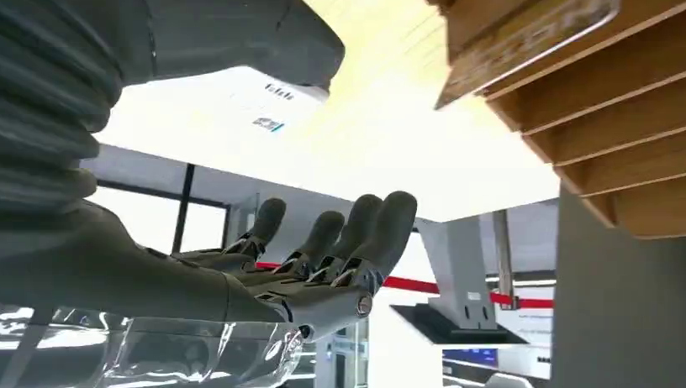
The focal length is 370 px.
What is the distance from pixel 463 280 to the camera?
1370mm

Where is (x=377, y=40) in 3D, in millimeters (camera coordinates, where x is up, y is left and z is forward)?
(104, -24, 248)

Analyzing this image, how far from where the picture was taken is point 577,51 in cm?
12.6

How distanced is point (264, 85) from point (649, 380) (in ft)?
0.94

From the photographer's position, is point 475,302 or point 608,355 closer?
point 608,355

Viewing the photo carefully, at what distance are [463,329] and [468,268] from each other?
23.4 centimetres

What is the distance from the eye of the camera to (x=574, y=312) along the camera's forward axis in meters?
0.23

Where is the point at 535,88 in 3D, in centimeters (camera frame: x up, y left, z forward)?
(4.7, -8.6, 16.2)

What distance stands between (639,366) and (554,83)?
15.7cm

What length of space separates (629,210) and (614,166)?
0.03m

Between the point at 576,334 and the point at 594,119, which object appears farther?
the point at 576,334

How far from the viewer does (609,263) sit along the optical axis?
0.735 feet

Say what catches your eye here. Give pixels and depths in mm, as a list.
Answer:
- wooden divider box (610, 119): 155 mm

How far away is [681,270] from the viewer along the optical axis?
0.19 m

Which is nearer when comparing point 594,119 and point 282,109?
point 594,119

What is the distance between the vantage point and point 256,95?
0.913 ft

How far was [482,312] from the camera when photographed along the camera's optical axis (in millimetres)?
1365

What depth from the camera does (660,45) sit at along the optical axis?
0.13m
